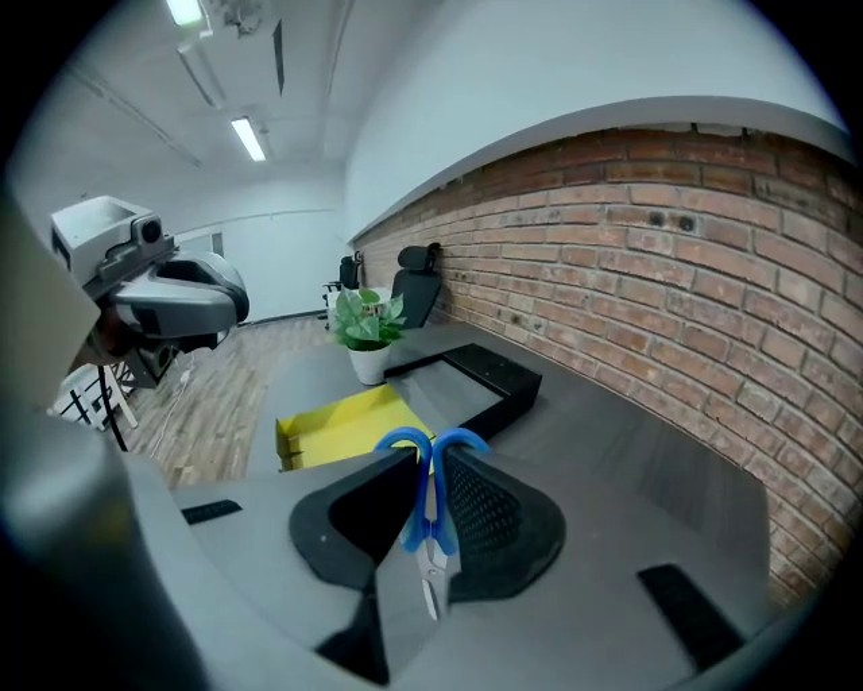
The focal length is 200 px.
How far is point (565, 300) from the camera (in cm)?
53.2
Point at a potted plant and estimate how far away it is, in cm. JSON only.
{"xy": [367, 324], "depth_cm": 36.6}
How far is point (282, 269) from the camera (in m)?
3.165
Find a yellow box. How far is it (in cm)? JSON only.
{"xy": [345, 428], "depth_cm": 34.3}
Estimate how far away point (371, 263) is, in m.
2.503
